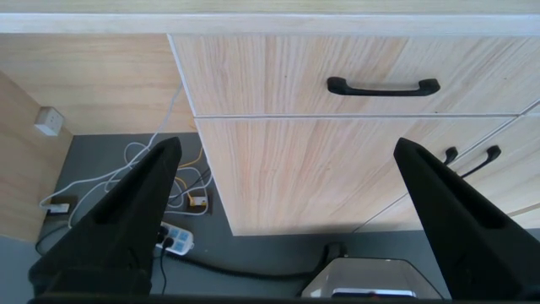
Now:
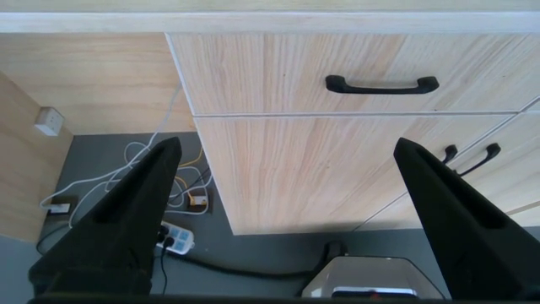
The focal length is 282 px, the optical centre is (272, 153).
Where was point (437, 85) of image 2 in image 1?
[438, 87]
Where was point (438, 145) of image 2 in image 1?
[438, 147]
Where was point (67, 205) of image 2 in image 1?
[67, 205]
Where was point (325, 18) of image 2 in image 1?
[327, 20]
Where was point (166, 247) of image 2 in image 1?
[166, 248]
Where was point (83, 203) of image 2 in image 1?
[83, 204]
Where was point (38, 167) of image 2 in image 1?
[38, 167]
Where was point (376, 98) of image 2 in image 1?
[377, 100]
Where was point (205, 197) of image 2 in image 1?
[205, 197]
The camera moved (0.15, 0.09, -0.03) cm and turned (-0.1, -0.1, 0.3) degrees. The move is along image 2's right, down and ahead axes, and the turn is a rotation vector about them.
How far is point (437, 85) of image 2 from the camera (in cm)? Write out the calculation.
Same point in image 1: (438, 87)
Lens distortion: small
Corrected for the turn = (438, 87) rotated by (0.1, 0.1, -0.3) degrees = (438, 86)
Parallax in x = 438 − 437 = 1 px, too small to triangulate
Depth by eye ≈ 31.5 cm
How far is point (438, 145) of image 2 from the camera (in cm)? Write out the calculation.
Same point in image 1: (438, 147)
Lens distortion: small
Corrected for the turn = (438, 147) rotated by (0.1, 0.1, -0.3) degrees = (439, 146)
Parallax in x = 439 − 438 = 1 px, too small to triangulate
Depth by eye ≈ 46.7 cm
